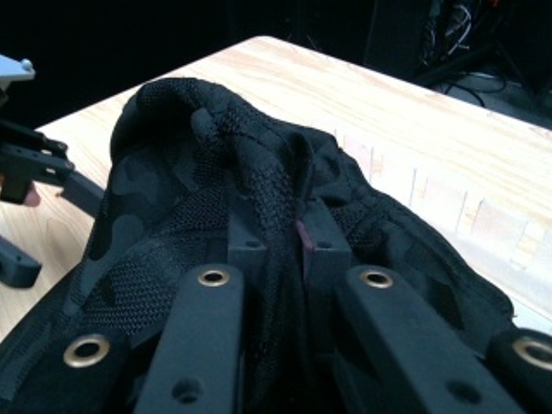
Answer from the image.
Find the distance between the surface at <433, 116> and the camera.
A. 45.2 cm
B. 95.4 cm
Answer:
A
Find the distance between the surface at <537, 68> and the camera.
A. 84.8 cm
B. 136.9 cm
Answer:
B
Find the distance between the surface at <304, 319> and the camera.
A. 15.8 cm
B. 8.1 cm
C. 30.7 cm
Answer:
B
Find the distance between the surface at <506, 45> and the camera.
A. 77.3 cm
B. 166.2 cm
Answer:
B
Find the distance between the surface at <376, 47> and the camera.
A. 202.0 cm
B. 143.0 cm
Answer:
B
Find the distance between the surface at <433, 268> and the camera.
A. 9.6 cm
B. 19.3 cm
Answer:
A
